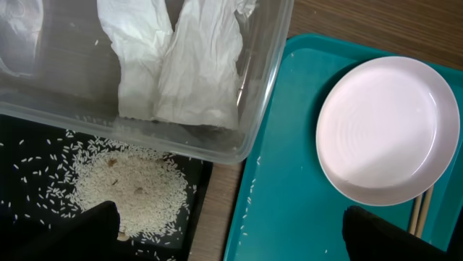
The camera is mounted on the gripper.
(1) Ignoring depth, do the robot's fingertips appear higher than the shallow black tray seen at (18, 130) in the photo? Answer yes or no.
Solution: No
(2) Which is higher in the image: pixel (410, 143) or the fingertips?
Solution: Pixel (410, 143)
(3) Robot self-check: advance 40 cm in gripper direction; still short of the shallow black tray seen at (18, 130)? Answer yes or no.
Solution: No
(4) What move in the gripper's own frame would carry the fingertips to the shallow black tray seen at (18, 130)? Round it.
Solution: 10 in left, then 2 in down, then 7 in forward
